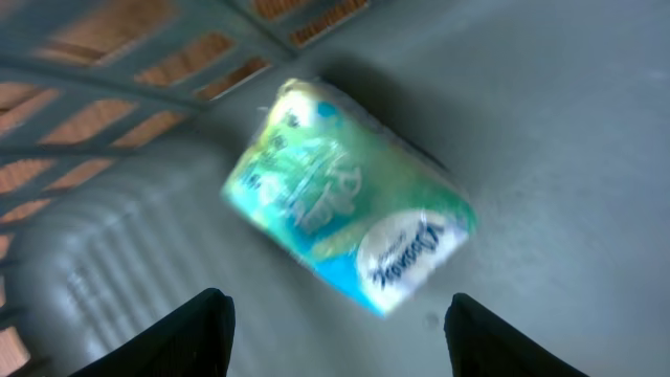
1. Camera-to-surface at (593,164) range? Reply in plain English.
Somewhere near 13.0 centimetres.
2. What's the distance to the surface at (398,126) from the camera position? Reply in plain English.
Somewhere near 14.2 centimetres.
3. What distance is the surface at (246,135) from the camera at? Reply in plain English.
15.4 centimetres from the camera.
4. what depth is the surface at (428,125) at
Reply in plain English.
Its depth is about 13.9 centimetres.
